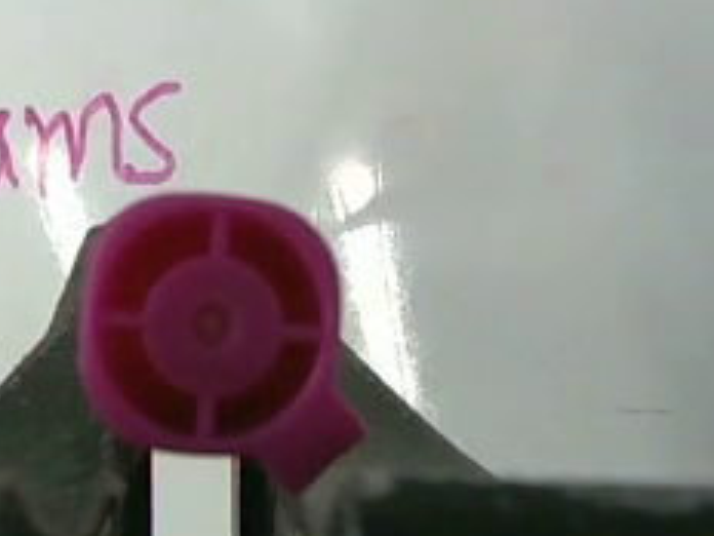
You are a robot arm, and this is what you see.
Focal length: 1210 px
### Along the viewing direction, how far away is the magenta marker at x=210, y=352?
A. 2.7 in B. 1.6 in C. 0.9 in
A.

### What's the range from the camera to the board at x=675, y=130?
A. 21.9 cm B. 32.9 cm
A.

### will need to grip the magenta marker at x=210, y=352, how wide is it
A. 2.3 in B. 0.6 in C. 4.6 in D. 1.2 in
B.

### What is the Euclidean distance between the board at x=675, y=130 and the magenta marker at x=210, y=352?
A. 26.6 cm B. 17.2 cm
B.

